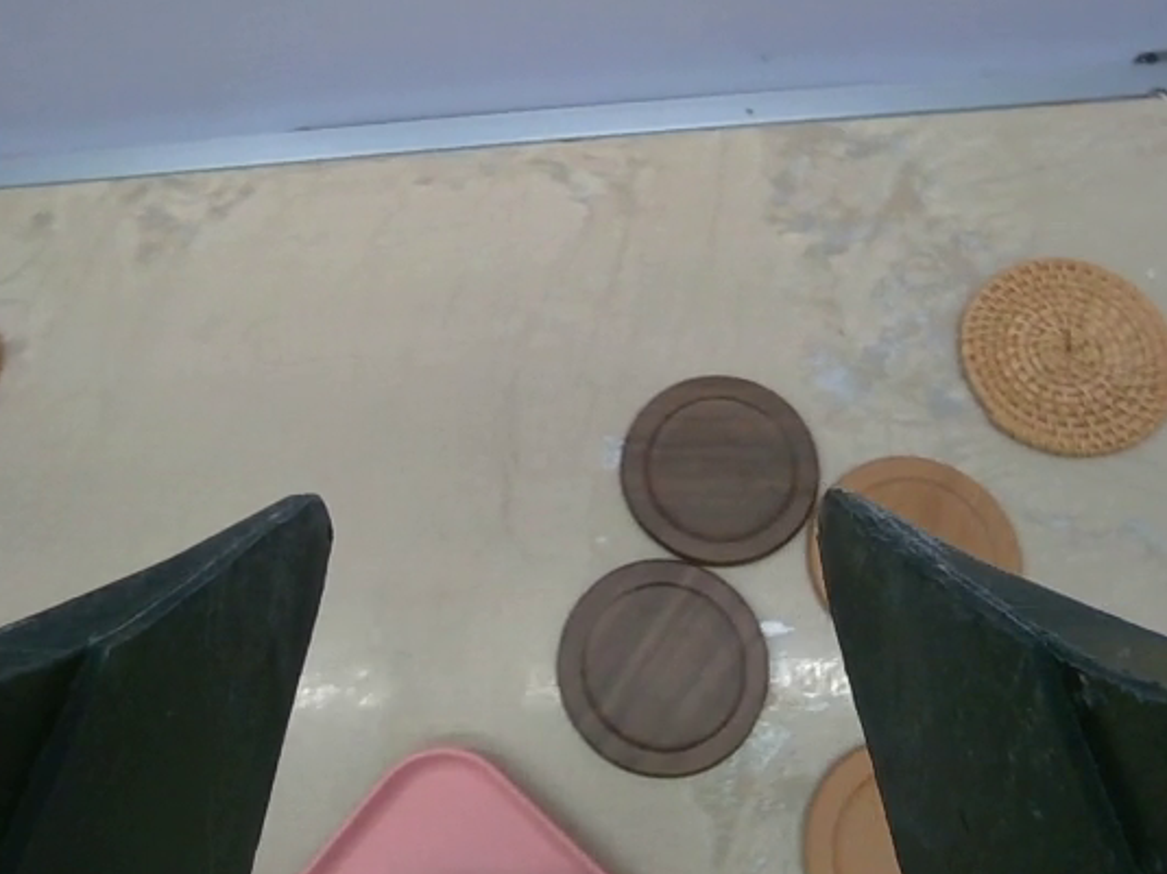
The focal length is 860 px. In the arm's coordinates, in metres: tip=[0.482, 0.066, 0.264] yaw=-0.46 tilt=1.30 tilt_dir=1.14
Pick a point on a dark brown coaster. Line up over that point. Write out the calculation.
Dark brown coaster: at (664, 657)
Spot straight below the gripper: (635, 676)
Error right in the image ≈ 0.013 m
Error up in the image ≈ 0.008 m
Image right, in the arm's axes = (cos(yaw), sin(yaw)) = (cos(-0.46), sin(-0.46)) = (0.896, -0.444)
Image up, in the arm's axes = (-sin(yaw), cos(yaw)) = (0.444, 0.896)
Move = error right × image right + error up × image up = 0.013 × (0.896, -0.444) + 0.008 × (0.444, 0.896) = (0.015, 0.001) m
New position = tip + move = (0.482, 0.066) + (0.015, 0.001) = (0.497, 0.067) m
Length of the move = √(0.015² + 0.001²) = 0.015 m
Lined up to begin with (within 0.02 m)? 0.015 < 0.02, so yes
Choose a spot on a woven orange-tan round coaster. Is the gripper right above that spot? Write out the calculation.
Woven orange-tan round coaster: at (1072, 362)
Spot straight below the gripper: (635, 676)
Error right in the image ≈ 0.208 m
Error up in the image ≈ 0.137 m
Image right, in the arm's axes = (cos(yaw), sin(yaw)) = (cos(-0.46), sin(-0.46)) = (0.896, -0.444)
Image up, in the arm's axes = (-sin(yaw), cos(yaw)) = (0.444, 0.896)
Move = error right × image right + error up × image up = 0.208 × (0.896, -0.444) + 0.137 × (0.444, 0.896) = (0.247, 0.030) m
New position = tip + move = (0.482, 0.066) + (0.247, 0.030) = (0.729, 0.096) m
Length of the move = √(0.247² + 0.030²) = 0.249 m
Lined up (within 0.02 m)? 0.249 ≥ 0.02, so no
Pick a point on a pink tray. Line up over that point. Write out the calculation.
Pink tray: at (446, 842)
Spot straight below the gripper: (635, 676)
Error right in the image ≈ -0.080 m
Error up in the image ≈ -0.064 m
Image right, in the arm's axes = (cos(yaw), sin(yaw)) = (cos(-0.46), sin(-0.46)) = (0.896, -0.444)
Image up, in the arm's axes = (-sin(yaw), cos(yaw)) = (0.444, 0.896)
Move = error right × image right + error up × image up = -0.080 × (0.896, -0.444) + (-0.064) × (0.444, 0.896) = (-0.100, -0.022) m
New position = tip + move = (0.482, 0.066) + (-0.100, -0.022) = (0.382, 0.044) m
Length of the move = √((-0.100)² + (-0.022)²) = 0.102 m
Lined up to begin with (within 0.02 m)? 0.102 ≥ 0.02, so no
